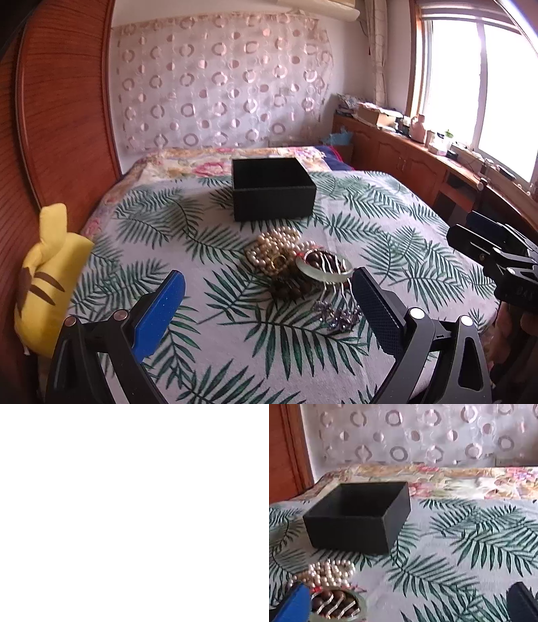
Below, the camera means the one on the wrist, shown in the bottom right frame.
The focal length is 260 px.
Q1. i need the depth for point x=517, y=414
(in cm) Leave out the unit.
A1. 186.0

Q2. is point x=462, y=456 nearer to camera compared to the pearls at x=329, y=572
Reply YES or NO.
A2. NO

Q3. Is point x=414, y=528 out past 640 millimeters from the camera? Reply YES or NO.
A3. NO

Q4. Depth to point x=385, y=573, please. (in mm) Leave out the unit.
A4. 310

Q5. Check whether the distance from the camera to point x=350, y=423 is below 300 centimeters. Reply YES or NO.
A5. YES

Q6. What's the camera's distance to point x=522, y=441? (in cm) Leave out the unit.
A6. 194.3

